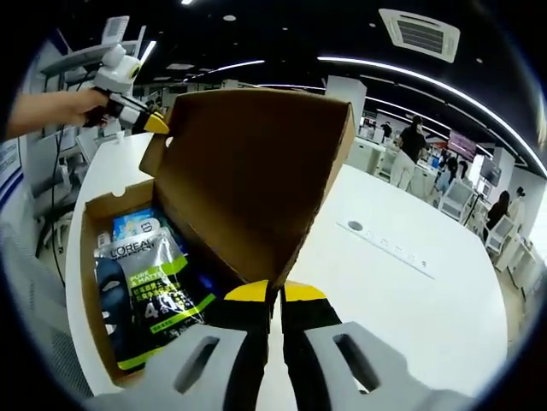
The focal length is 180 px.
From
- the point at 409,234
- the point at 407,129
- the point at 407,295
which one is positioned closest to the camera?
the point at 407,295

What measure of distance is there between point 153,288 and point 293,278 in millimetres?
198

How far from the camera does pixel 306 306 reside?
0.252 feet

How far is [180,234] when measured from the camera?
22.3cm

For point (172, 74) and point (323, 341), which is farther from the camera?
point (172, 74)

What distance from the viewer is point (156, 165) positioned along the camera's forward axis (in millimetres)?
271

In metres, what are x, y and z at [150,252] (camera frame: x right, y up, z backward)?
(-0.146, -0.059, -0.171)

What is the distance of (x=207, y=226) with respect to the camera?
0.18 metres

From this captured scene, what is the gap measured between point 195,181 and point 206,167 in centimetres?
2.7

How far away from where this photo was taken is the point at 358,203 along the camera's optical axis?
0.53 meters

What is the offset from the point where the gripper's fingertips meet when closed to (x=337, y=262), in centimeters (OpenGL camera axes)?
(10.2, -5.3, -17.1)

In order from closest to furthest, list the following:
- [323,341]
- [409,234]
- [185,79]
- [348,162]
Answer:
1. [323,341]
2. [409,234]
3. [348,162]
4. [185,79]

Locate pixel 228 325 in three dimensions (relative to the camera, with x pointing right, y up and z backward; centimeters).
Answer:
(-1.9, -5.1, -6.1)

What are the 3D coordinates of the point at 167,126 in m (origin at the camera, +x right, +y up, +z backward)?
(-0.180, 0.129, -0.247)

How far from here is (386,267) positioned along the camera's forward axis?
29.3cm

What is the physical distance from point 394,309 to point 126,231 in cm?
46.5

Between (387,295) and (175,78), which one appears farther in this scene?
(175,78)

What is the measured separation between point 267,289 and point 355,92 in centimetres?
589.3

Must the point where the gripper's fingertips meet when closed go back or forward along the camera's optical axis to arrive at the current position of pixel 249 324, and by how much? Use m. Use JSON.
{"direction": "back", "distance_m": 0.065}

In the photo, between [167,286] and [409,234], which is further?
[409,234]

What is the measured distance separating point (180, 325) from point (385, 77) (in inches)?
212.79

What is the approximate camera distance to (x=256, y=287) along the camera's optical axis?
96mm

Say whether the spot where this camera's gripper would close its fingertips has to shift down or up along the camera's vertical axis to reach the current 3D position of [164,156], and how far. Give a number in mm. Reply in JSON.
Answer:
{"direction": "up", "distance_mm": 136}

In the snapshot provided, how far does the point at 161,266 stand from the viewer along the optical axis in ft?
0.52

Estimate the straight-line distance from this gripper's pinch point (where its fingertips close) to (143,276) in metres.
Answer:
0.15

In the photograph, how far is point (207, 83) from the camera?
16.752ft

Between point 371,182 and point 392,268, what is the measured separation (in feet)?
1.79
